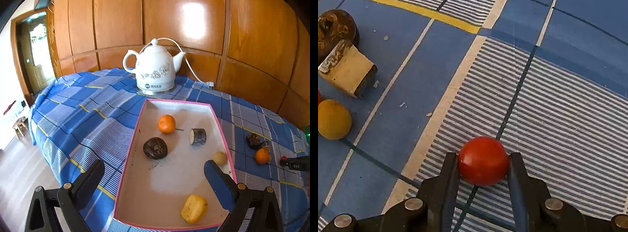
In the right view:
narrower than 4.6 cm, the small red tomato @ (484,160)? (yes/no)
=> Yes.
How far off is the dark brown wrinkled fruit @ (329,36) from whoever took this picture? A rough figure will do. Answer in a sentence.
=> It's roughly 13 cm from the lens.
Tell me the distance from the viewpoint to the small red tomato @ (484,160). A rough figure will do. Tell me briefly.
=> Close to 11 cm.
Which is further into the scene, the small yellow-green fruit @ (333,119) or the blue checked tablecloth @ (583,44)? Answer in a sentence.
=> The blue checked tablecloth is farther.
